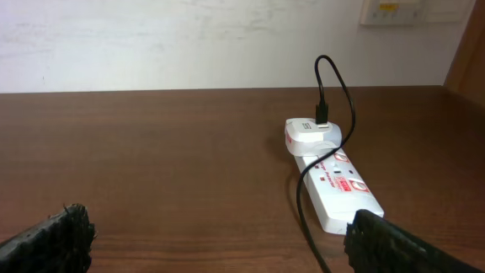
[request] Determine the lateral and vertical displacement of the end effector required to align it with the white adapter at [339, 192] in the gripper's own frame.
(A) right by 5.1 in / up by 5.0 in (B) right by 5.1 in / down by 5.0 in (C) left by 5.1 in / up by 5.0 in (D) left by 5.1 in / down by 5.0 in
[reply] B
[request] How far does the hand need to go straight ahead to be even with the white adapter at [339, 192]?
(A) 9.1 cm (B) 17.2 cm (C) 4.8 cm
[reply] B
